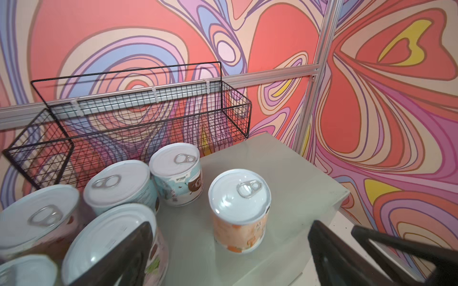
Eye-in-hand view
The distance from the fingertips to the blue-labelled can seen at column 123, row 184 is 18.4 centimeters.
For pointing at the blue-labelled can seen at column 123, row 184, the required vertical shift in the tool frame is down.
